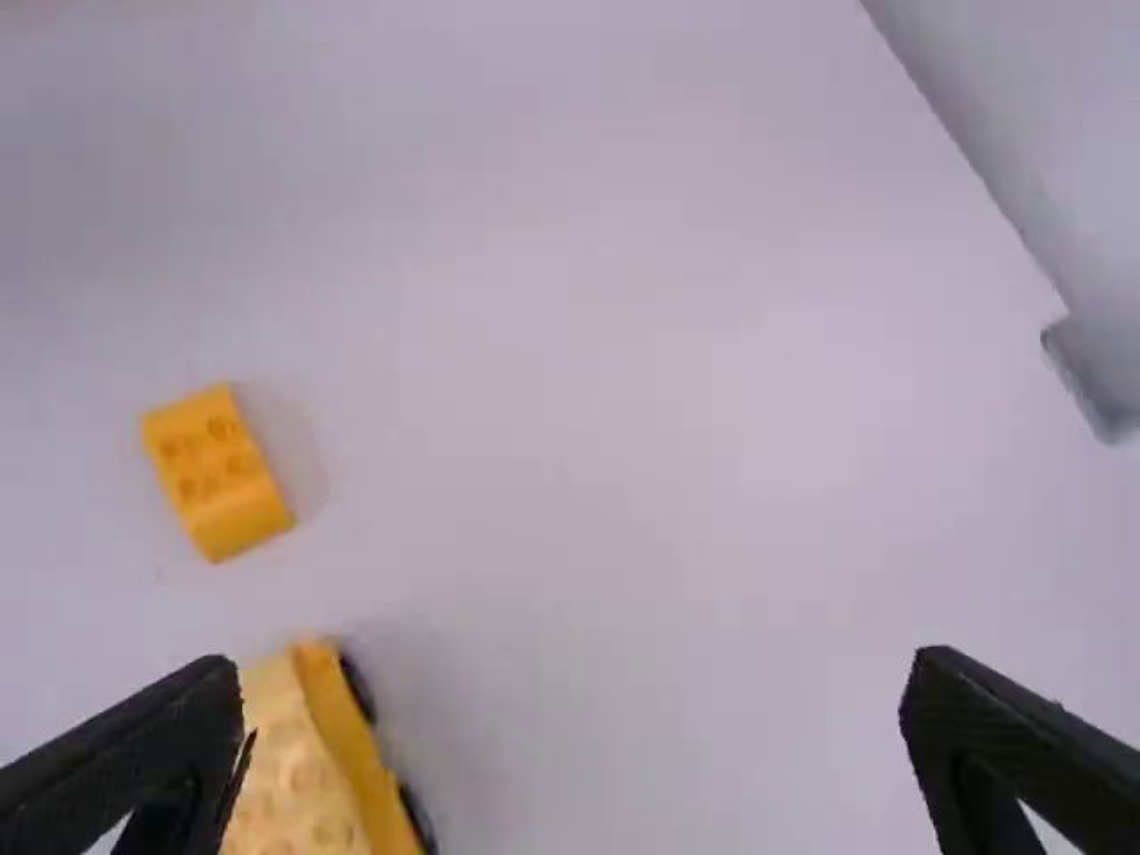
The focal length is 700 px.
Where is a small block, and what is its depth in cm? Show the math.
Pixel: (219, 471)
Edge pixels: (181, 400), (250, 548)
Span in the image = √((250 - 181)² + (548 - 400)²) = 163 px
Physical span ≈ 5.9 cm
Distance from the camera = focal length × physical span / span in the image = 700 × 5.9 / 163 = 25.3 cm
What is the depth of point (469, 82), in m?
0.330
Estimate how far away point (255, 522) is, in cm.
24.7
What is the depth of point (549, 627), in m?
0.269
